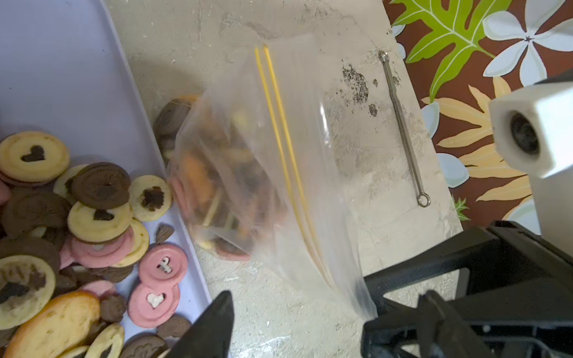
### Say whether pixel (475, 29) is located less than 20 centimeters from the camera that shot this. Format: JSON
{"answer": false}

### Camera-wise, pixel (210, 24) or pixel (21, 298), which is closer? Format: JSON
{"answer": "pixel (21, 298)"}

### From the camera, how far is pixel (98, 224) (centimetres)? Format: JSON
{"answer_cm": 18.6}

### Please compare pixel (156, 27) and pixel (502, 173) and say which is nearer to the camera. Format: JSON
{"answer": "pixel (156, 27)"}

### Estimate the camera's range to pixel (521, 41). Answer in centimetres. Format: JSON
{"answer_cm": 36.8}

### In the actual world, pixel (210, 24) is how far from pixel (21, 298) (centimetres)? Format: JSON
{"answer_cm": 23.7}

